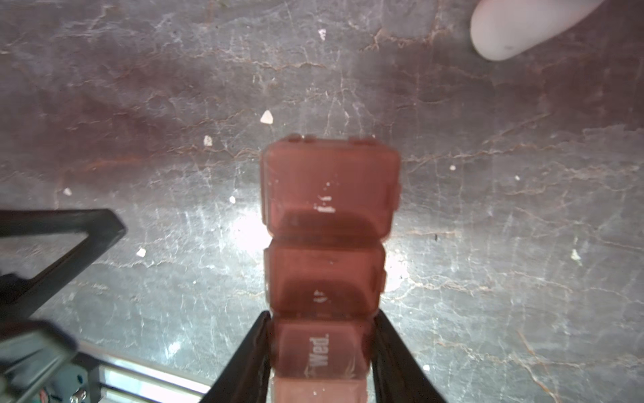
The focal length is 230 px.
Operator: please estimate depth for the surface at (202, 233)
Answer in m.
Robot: 0.18
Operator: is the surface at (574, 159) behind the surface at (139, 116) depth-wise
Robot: nope
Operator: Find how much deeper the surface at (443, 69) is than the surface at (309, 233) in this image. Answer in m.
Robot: 0.07
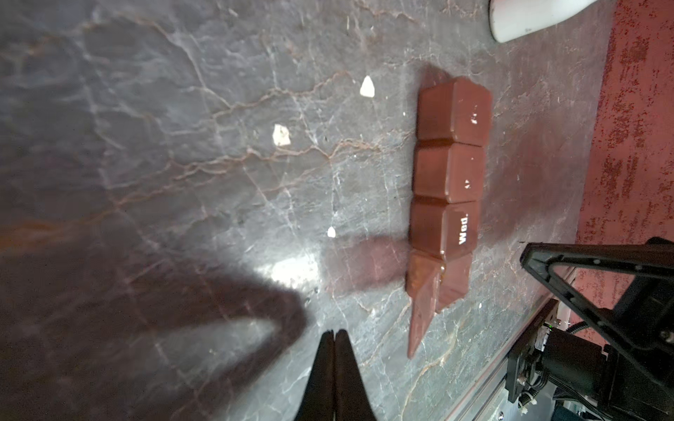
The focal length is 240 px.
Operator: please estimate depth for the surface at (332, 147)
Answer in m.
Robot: 0.10
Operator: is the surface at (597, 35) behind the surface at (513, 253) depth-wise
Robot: yep
